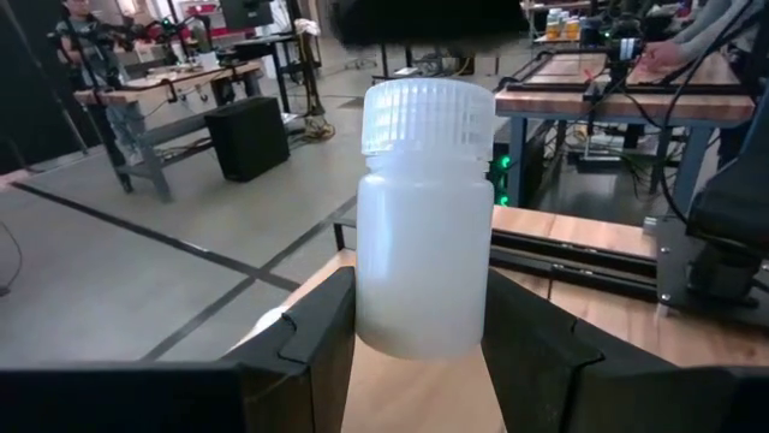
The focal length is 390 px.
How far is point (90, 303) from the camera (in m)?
2.01
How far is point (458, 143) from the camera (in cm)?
8.8
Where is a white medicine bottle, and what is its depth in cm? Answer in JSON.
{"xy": [423, 223], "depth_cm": 8.8}
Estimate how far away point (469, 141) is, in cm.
8.8
